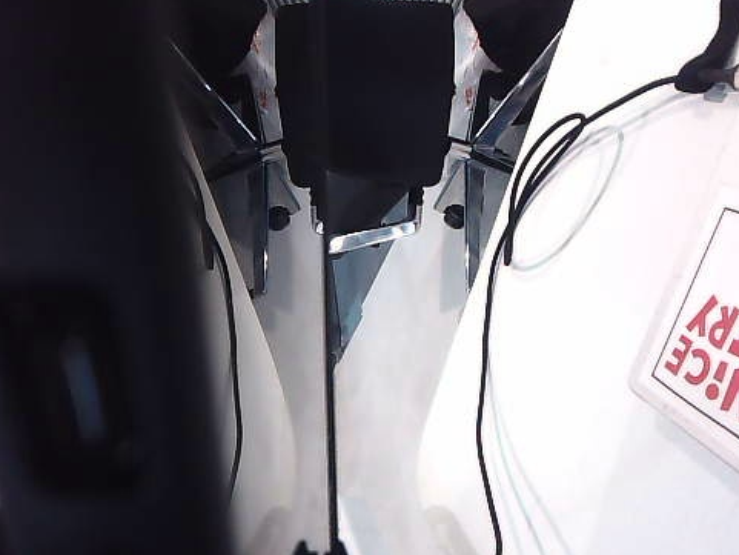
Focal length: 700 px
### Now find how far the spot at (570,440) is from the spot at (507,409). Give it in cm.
6.8 centimetres.

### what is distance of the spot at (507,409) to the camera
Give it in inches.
17.5 inches.

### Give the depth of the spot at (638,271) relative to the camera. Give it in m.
0.356 metres.

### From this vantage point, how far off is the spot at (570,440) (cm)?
37.9 centimetres.

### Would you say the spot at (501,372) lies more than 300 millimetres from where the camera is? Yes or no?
Yes.

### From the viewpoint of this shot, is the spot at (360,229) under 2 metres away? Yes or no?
Yes.

